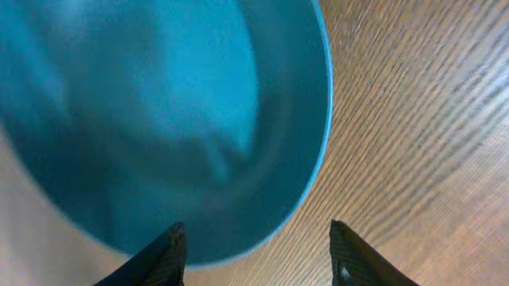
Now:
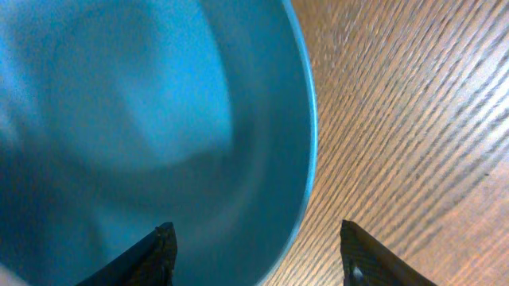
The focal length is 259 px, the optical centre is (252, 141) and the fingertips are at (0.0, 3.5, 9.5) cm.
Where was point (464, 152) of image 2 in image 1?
[461, 125]
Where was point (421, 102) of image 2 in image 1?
[423, 80]
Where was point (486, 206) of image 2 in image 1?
[480, 173]
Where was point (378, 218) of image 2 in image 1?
[384, 184]
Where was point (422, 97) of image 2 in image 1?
[424, 76]
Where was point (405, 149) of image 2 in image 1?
[408, 122]
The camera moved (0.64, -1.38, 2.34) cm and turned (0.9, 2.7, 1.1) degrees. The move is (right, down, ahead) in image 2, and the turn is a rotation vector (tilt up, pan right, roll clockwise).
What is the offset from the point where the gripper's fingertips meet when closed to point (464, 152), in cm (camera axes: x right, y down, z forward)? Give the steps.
Match in image 1: (461, 125)
Lens distortion: small
Corrected for the turn = (461, 125) rotated by (-0.9, -2.7, -1.1) degrees = (441, 126)
Disparity in y = 126 − 152 = -26 px
Pixels from centre = 126 − 141 = -15 px
Depth = (focal length × move down − pixels from centre × move ahead) ÷ disparity = (259 × (-1.38) − (-15) × 2.34) ÷ (-26) = (-357.42 − (-35.1)) ÷ (-26) = -322.32 ÷ (-26) = 12.4 cm
Right of the camera ≈ 10.3 cm
Down from the camera ≈ 0.5 cm
From the fingertips = (right, down, depth) − fingertips = (10.3, 0.5, 12.4) − (0.0, 3.5, 9.5) = (10.3, -3.0, 2.9) cm
Between the fingers? no
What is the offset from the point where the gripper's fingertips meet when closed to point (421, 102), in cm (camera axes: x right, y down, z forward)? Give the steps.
Match in image 1: (423, 80)
Lens distortion: small
Corrected for the turn = (423, 80) rotated by (-0.9, -2.7, -1.1) degrees = (404, 83)
Disparity in y = 83 − 102 = -19 px
Pixels from centre = 83 − 141 = -58 px
Depth = (focal length × move down − pixels from centre × move ahead) ÷ disparity = (259 × (-1.38) − (-58) × 2.34) ÷ (-19) = (-357.42 − (-135.72)) ÷ (-19) = -221.7 ÷ (-19) = 11.7 cm
Right of the camera = (x − centre x) × depth ÷ focal length = (421 − 252) × 11.7 ÷ 259 = 7.6 cm
Down from the camera = (y − centre y) × depth ÷ focal length = (102 − 141) × 11.7 ÷ 259 = -1.8 cm
From the fingertips = (right, down, depth) − fingertips = (7.6, -1.8, 11.7) − (0.0, 3.5, 9.5) = (7.6, -5.3, 2.2) cm
Between the fingers? no
